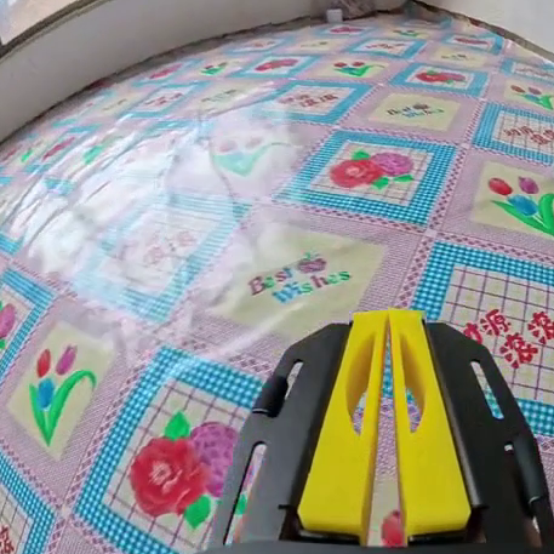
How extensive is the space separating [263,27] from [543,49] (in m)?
1.31

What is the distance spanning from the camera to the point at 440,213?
48.0 cm

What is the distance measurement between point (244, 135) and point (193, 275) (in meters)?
0.40

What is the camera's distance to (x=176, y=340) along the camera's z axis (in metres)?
0.45

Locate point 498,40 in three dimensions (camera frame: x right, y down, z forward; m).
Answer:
(0.805, -1.030, 1.019)

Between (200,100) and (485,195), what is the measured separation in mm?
851

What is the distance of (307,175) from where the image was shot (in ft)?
2.00

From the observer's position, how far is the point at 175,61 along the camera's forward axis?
1.40 metres

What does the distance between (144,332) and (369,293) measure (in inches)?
12.27

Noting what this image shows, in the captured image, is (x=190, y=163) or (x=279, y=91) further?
(x=279, y=91)

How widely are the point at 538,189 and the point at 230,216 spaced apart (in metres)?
0.54

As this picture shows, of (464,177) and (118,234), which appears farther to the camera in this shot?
(118,234)

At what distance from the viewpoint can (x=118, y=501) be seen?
330 mm

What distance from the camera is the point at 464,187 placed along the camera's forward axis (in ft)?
1.66

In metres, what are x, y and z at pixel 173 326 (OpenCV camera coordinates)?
(-0.142, 0.063, 0.462)

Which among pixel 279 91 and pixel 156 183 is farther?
pixel 279 91

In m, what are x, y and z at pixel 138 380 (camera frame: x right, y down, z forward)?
(-0.185, 0.124, 0.423)

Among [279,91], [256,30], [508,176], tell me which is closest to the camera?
[508,176]

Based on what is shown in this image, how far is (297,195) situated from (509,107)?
2.015 ft

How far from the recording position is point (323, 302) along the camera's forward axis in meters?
0.43

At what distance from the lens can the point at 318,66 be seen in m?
0.99

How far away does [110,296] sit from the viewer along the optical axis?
1.764 ft

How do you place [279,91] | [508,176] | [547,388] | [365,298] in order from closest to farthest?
1. [547,388]
2. [365,298]
3. [508,176]
4. [279,91]
